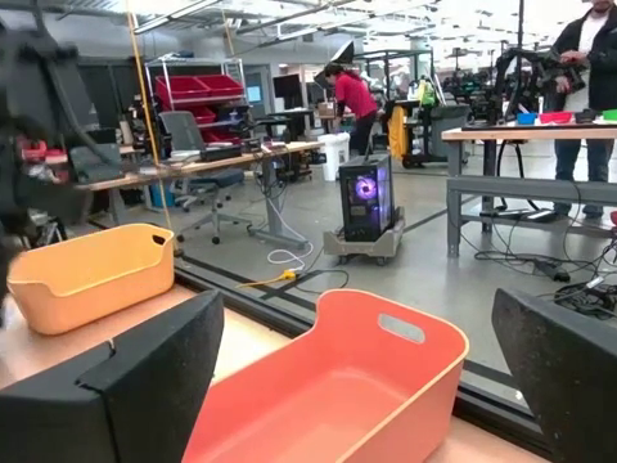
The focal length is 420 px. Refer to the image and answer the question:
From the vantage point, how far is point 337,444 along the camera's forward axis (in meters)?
0.305

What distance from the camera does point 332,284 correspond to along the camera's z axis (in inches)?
93.36

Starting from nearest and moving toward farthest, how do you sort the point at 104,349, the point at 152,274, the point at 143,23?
1. the point at 104,349
2. the point at 152,274
3. the point at 143,23

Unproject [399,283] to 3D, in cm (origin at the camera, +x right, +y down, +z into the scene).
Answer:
(50.1, 28.7, 229.4)

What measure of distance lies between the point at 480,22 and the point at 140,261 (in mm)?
5132

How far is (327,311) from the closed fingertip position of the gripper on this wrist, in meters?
0.266

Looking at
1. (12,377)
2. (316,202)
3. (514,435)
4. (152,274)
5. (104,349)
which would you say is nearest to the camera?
(104,349)

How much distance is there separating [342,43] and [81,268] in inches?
191.70

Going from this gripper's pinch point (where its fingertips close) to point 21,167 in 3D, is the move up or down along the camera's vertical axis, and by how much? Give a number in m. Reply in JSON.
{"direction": "up", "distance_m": 0.073}

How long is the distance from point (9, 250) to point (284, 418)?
0.261 metres

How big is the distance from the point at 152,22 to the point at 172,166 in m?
2.894

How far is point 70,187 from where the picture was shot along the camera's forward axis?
37.0 centimetres

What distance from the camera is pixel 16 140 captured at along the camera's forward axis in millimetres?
341

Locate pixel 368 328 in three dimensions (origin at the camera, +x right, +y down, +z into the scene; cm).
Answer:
(5.2, 8.4, 36.1)

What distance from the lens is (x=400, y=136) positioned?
4.144 meters

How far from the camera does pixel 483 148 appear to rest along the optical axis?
8.235 feet

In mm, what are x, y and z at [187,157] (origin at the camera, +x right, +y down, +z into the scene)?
(-759, -463, 2627)

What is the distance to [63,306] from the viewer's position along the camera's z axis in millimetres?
498

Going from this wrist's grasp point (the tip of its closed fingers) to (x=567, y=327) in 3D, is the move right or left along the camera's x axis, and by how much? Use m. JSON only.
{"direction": "right", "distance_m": 0.037}

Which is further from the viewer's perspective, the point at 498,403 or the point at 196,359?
the point at 498,403

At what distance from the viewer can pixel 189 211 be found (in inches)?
143.34

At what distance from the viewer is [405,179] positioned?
450.9 centimetres

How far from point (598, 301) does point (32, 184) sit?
2.281 meters

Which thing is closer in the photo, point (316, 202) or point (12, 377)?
point (12, 377)

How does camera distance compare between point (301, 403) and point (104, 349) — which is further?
point (301, 403)

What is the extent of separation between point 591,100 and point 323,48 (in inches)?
133.28

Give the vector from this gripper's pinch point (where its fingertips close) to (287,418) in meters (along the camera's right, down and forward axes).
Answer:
(-0.030, 0.131, 0.225)
